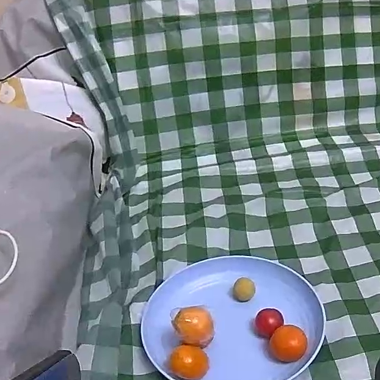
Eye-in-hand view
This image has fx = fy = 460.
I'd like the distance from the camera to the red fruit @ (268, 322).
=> I'd say 46.5 cm.
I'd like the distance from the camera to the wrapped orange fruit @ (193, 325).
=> I'd say 42.6 cm.
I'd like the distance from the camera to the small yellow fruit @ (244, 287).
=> I'd say 51.1 cm.
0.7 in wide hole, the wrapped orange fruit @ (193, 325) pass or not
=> No
